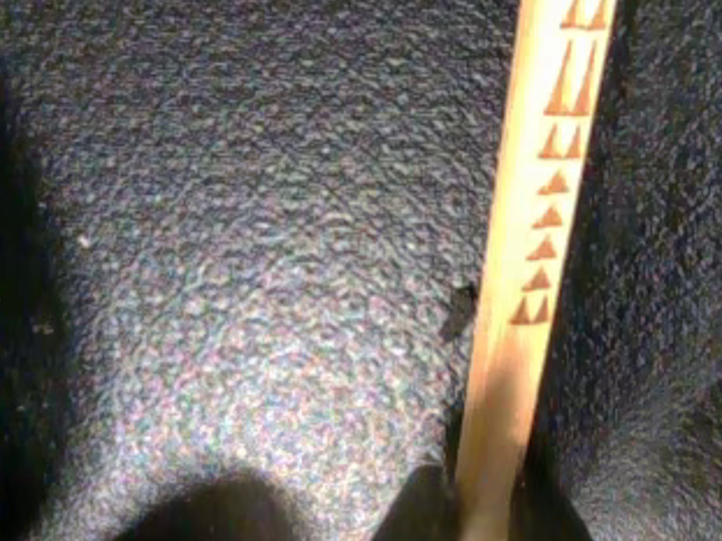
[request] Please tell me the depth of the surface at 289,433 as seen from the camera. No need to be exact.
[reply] The surface at 289,433 sits about 0.11 m away.
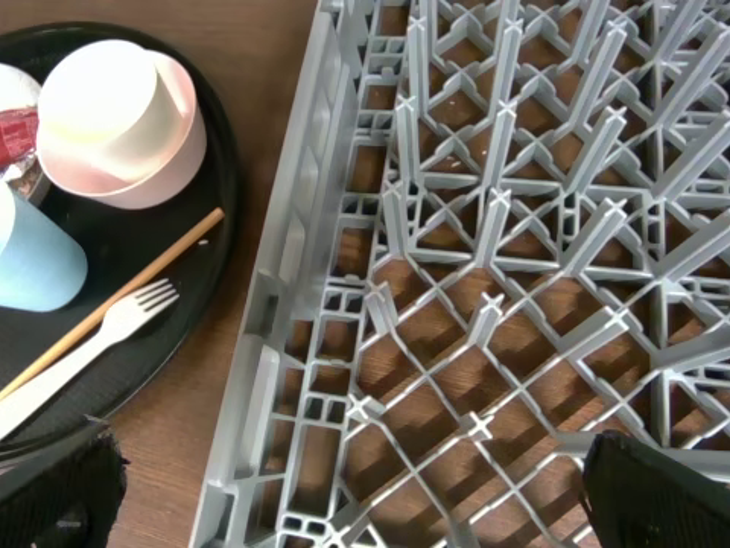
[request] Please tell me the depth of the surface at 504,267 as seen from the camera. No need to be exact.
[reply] The surface at 504,267 sits about 0.31 m away.
